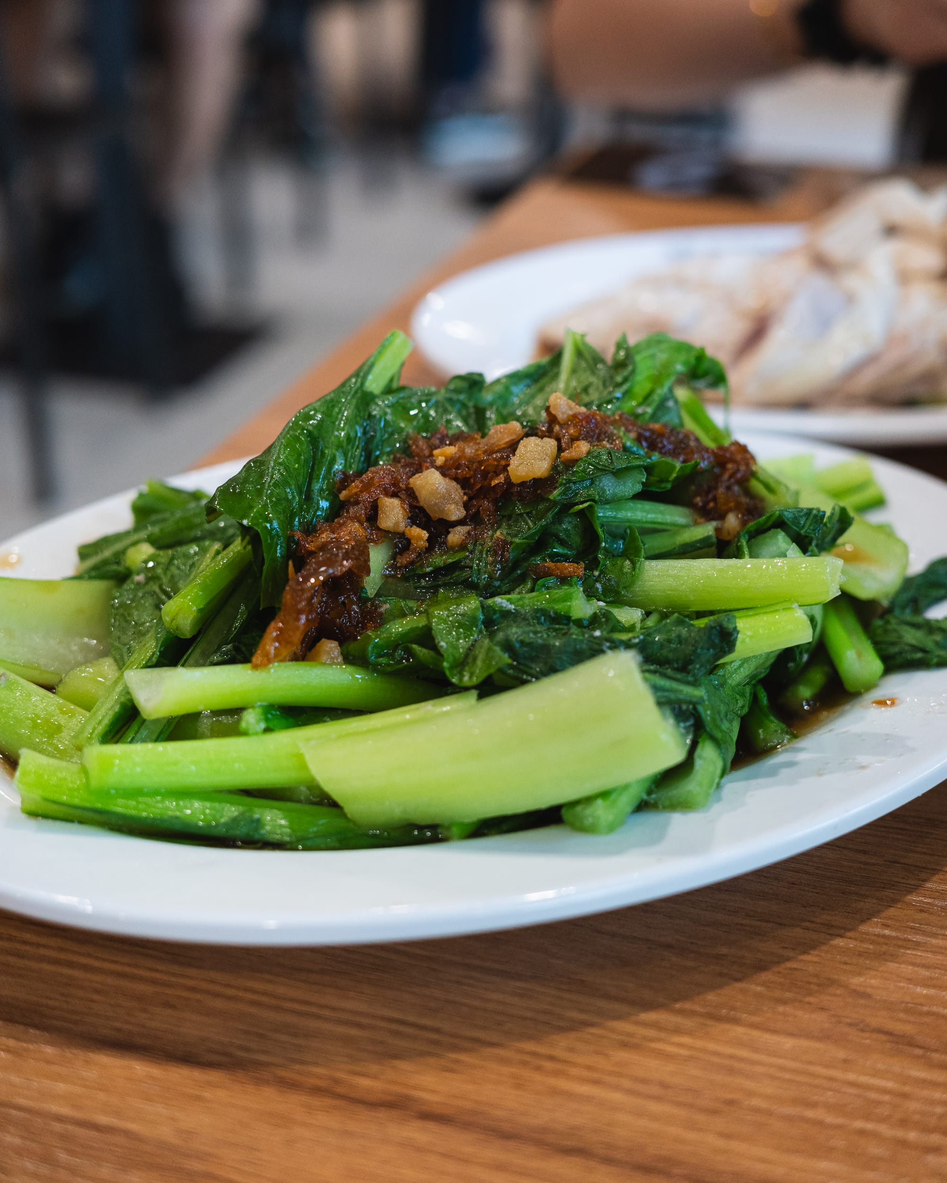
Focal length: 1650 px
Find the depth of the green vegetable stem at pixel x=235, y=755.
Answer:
39.9 cm
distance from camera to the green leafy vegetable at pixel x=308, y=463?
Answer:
45.3 cm
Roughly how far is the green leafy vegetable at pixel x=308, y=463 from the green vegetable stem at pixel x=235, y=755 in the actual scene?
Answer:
9.3 cm
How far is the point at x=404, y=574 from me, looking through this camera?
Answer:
43.9 cm
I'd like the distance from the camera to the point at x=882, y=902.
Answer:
40.9 cm
